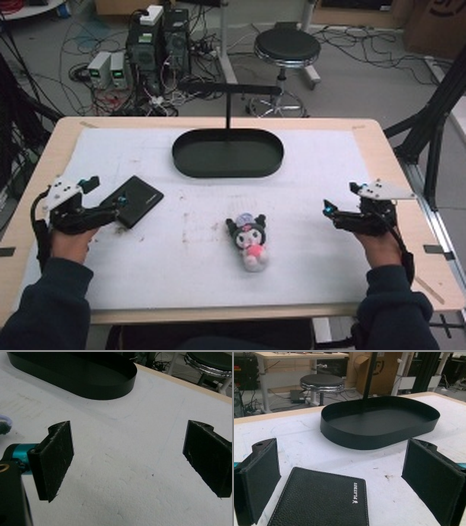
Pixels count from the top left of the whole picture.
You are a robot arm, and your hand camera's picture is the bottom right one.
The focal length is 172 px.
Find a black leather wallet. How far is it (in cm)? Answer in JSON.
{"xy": [317, 508], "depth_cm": 18.1}
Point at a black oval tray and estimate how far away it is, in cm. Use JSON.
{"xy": [379, 421], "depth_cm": 40.7}
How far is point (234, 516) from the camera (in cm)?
18.4
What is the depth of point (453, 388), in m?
3.442
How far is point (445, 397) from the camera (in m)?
0.624
